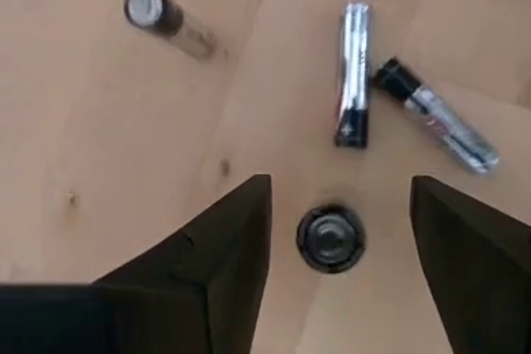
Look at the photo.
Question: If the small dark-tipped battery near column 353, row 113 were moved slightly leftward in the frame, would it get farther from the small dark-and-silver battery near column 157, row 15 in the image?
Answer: no

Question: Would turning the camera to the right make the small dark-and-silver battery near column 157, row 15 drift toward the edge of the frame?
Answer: yes

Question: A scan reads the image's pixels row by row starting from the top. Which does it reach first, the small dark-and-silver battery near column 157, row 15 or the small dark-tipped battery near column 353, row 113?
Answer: the small dark-and-silver battery

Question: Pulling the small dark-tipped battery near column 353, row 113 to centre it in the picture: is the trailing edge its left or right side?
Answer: right

